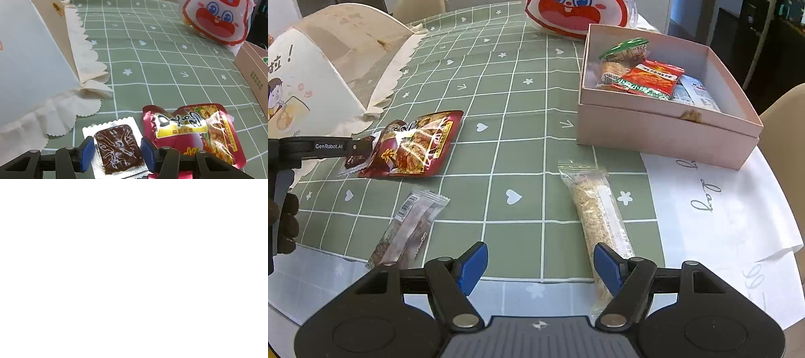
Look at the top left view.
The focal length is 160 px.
A grasp on the dark brown snack at (118, 150) requires a jaw opening of about 4 centimeters.
Looking through the camera, the rabbit-face bag at (217, 6) is about 32 centimeters away.
In this image, the depth of the dark brown snack at (118, 150) is roughly 16 centimeters.
Seen from the camera, the red snack pouch at (193, 134) lies at a depth of 16 centimeters.
